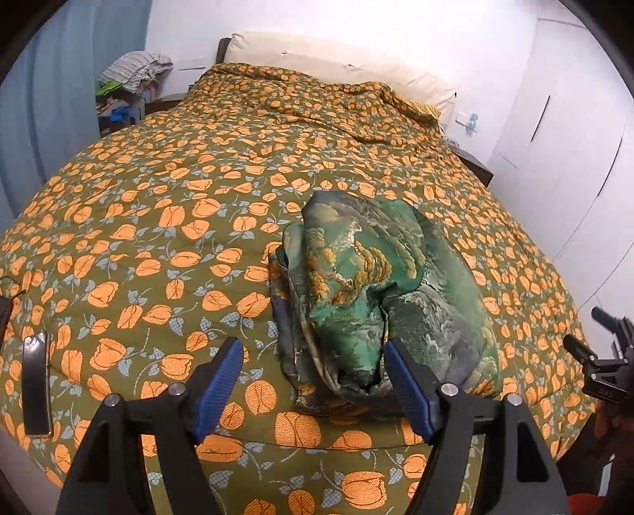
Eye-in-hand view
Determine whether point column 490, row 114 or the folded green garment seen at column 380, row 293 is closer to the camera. The folded green garment seen at column 380, row 293 is closer to the camera.
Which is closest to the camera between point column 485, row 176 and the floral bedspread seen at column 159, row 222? Should be the floral bedspread seen at column 159, row 222.
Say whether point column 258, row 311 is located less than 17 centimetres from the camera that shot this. nope
